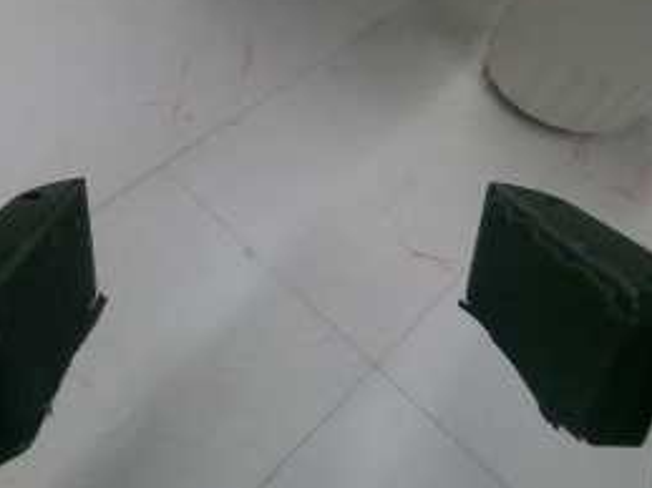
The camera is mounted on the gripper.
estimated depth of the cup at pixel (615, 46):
18 cm.
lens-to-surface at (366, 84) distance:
21 cm.
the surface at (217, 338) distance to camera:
15 cm.
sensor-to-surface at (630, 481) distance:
15 cm.
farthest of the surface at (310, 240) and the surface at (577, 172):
The surface at (577, 172).
